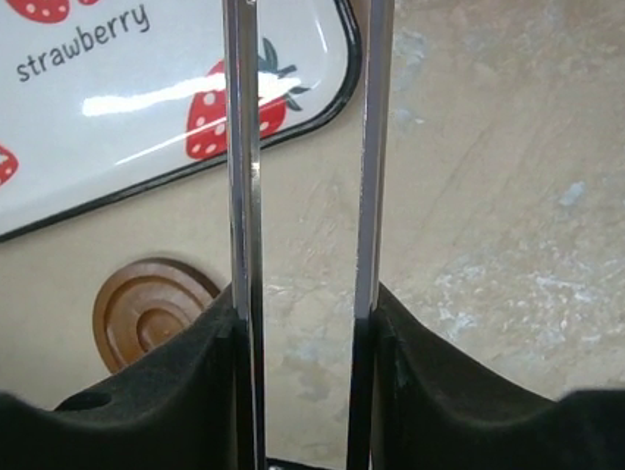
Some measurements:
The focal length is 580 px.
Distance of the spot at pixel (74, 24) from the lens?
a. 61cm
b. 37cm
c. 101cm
b. 37cm
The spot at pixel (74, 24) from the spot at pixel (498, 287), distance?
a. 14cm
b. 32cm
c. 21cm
b. 32cm
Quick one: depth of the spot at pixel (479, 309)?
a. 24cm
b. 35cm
b. 35cm
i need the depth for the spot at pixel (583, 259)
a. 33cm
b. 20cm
a. 33cm
